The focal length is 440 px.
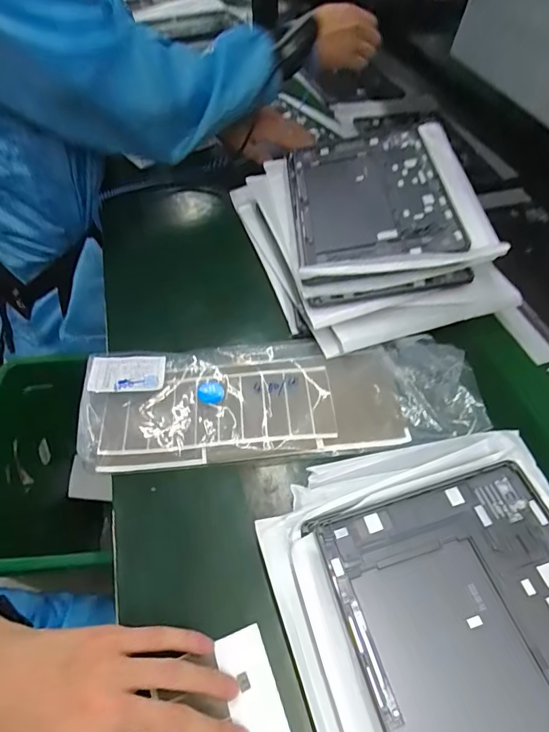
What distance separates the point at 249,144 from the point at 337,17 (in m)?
0.194

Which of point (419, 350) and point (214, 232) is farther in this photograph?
point (214, 232)

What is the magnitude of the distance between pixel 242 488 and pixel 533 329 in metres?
0.346

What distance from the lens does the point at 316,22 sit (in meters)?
0.571

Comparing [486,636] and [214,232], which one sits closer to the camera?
[486,636]

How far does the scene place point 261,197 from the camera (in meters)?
0.586

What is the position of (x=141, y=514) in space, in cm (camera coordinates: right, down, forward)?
(-11.3, 12.6, 37.7)

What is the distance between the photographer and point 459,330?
0.456m

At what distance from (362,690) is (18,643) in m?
0.219

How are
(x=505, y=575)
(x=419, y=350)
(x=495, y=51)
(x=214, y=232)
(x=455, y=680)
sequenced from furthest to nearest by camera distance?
(x=495, y=51)
(x=214, y=232)
(x=419, y=350)
(x=505, y=575)
(x=455, y=680)

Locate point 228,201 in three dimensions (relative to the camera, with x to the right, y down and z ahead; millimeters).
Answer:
(-68, -246, 665)

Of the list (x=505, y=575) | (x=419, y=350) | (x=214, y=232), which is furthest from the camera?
(x=214, y=232)

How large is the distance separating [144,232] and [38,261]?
0.541ft

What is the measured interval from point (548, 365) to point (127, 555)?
1.461 feet

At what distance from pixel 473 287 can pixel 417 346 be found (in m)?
0.083

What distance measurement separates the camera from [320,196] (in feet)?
1.790

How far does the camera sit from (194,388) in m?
0.425

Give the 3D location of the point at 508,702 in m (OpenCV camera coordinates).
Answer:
(0.140, 0.201, 0.266)

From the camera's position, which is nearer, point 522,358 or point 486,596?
point 486,596

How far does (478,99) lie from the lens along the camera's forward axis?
1.038 meters

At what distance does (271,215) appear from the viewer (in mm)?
559

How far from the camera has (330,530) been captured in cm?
32.9

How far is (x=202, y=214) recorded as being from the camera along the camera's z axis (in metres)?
0.651
